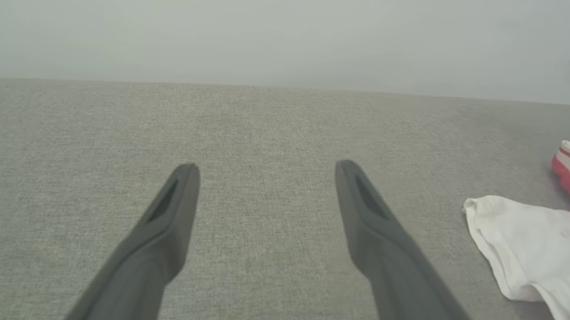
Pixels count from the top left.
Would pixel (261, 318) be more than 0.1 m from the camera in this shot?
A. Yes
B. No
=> A
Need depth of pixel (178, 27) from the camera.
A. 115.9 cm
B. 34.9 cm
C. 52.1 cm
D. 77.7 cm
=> C
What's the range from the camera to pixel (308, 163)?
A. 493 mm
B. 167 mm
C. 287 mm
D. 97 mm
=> C
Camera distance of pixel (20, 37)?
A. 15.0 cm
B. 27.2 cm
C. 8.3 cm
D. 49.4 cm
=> D
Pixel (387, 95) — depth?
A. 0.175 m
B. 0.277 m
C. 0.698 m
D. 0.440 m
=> D
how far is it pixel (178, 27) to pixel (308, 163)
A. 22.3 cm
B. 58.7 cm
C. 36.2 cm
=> C
